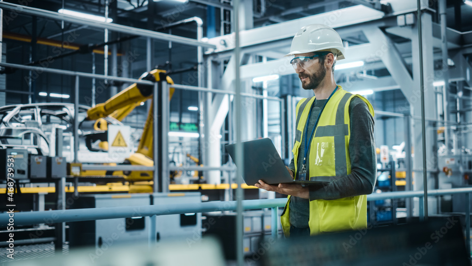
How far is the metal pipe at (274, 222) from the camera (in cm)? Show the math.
Edge pixels: (274, 207), (274, 238)
True span ≈ 20.3 cm
Span in pixels = 238 − 207 = 31 px
Focal length ≈ 450 px
Depth = focal length × true span ÷ span in pixels = 450 × 20.3 ÷ 31 = 294.7 cm
